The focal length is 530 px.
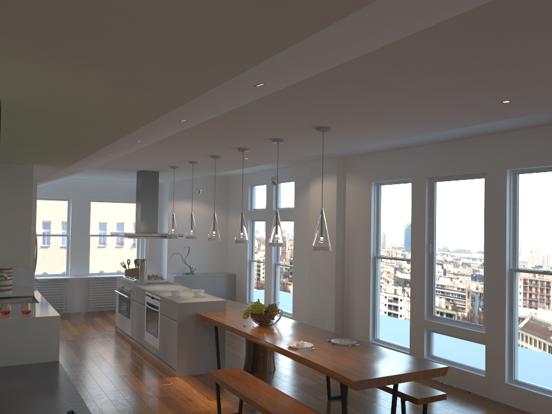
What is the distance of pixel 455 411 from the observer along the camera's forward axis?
505 centimetres

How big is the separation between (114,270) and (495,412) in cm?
762

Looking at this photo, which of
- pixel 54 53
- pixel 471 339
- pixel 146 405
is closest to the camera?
pixel 54 53

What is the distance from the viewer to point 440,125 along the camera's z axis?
4114 mm

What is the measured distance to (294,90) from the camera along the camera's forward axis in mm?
3119

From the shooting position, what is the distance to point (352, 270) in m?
7.47

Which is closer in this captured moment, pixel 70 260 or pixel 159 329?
pixel 159 329

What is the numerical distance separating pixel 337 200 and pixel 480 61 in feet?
16.9

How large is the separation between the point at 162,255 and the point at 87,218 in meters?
1.61

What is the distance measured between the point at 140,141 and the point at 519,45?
9.90ft

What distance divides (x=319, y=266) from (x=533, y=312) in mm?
3332

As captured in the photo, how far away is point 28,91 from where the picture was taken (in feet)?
7.14

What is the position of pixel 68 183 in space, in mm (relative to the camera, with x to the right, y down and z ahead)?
(-3932, -438, 10020)

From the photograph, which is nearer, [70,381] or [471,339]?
[70,381]

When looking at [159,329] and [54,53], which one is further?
[159,329]

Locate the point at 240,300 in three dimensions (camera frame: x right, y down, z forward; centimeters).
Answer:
(-69, 184, 1046)

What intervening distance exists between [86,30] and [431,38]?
1414mm

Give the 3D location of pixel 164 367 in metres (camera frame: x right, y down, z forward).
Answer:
(-1.34, 1.93, 6.34)

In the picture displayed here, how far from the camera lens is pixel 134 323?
7519 mm

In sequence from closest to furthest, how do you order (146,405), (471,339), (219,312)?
(146,405) < (471,339) < (219,312)

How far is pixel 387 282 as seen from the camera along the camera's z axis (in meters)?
6.96

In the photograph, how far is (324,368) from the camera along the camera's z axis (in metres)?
3.89

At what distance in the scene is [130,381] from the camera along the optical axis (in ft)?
18.8
